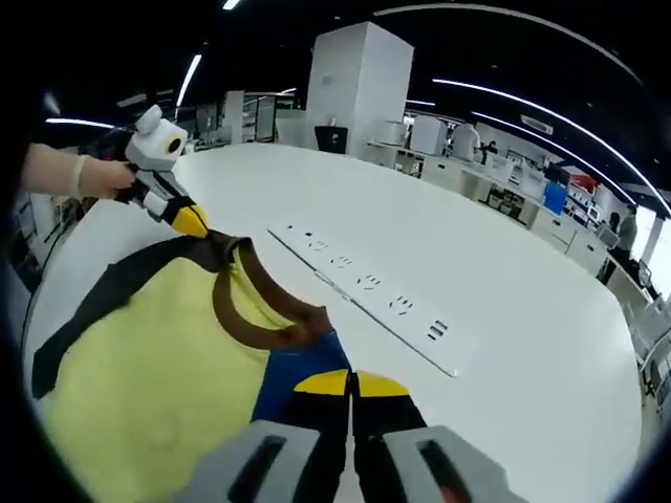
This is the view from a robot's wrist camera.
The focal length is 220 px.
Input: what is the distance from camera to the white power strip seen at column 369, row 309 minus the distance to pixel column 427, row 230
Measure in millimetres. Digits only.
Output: -166
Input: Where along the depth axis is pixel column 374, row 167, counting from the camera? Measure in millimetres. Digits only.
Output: 790
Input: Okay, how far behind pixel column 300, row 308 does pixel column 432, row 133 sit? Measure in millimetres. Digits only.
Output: 1575
